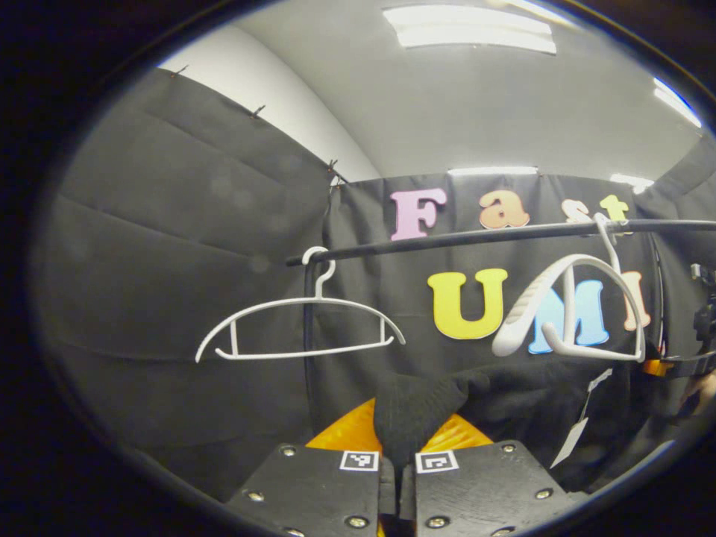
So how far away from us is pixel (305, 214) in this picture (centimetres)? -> about 111.4 centimetres
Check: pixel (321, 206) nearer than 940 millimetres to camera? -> no
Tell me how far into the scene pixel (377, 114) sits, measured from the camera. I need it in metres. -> about 1.921 metres
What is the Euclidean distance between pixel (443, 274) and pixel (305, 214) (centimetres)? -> about 71.4 centimetres
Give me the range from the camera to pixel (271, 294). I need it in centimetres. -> about 85.3 centimetres
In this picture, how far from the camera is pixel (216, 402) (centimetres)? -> about 52.9 centimetres
